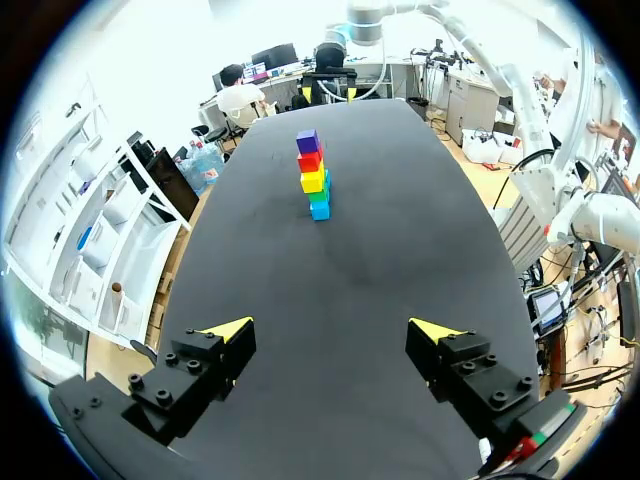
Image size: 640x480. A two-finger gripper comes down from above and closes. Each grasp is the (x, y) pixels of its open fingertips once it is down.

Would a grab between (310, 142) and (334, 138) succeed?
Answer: No

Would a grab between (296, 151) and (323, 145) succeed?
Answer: Yes

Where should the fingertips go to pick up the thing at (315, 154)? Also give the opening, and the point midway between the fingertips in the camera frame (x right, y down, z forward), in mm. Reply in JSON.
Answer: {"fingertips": [[287, 157], [331, 151]], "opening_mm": 76, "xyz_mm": [-34, -151, 327]}

